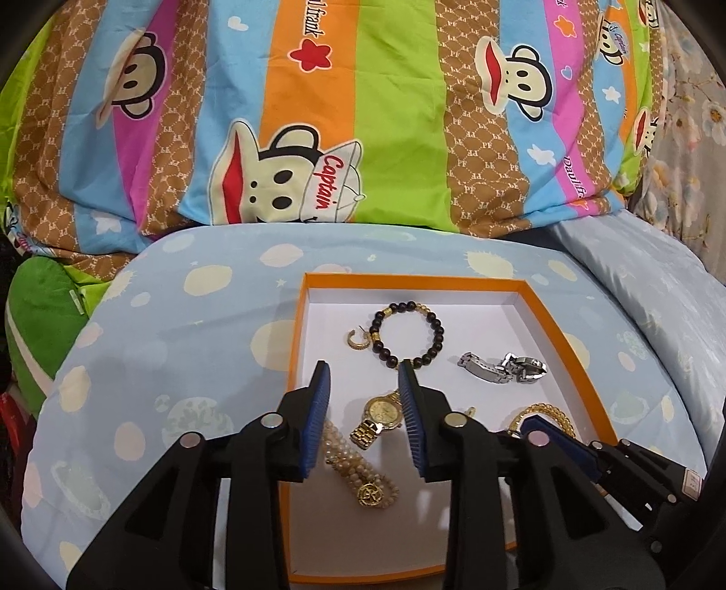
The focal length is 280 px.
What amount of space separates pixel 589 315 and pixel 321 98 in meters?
0.454

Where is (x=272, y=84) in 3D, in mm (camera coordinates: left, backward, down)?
(124, -289, -289)

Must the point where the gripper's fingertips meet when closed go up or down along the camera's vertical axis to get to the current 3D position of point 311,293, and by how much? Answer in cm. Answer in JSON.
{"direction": "up", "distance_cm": 3.6}

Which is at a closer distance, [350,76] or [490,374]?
[490,374]

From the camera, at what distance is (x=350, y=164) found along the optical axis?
0.357 meters

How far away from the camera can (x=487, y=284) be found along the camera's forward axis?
0.776ft

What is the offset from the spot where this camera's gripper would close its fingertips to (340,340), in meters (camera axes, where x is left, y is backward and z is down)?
(0.017, -0.074, -0.001)

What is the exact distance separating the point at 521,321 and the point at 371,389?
16.1cm

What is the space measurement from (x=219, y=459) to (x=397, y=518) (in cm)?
10.4

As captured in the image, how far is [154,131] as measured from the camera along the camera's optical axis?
320mm

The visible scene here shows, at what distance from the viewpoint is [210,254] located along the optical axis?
278mm

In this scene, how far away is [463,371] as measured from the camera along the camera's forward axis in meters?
0.191

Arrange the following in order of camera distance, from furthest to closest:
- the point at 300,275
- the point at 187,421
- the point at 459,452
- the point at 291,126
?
the point at 291,126 → the point at 300,275 → the point at 187,421 → the point at 459,452

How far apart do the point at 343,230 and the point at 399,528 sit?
303 millimetres

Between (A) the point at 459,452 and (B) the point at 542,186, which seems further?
(B) the point at 542,186

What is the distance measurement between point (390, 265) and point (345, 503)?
0.725 ft

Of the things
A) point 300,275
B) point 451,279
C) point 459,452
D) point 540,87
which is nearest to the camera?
point 459,452

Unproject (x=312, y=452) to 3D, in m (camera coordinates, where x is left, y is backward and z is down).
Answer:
(0.015, -0.075, 0.048)

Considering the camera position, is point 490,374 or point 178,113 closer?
point 490,374

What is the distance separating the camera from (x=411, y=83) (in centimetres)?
34.2

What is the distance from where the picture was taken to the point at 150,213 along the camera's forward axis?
32.9 centimetres

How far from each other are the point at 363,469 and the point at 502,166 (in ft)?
1.522

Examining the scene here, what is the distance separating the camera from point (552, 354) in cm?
19.1

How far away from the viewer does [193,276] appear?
0.245 meters

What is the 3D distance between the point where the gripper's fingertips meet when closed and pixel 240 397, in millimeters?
89

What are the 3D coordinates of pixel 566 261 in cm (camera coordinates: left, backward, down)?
(-31.9, -35.3, -5.2)

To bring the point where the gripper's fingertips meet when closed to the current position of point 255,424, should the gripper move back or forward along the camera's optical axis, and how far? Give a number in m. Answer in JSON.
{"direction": "back", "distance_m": 0.055}
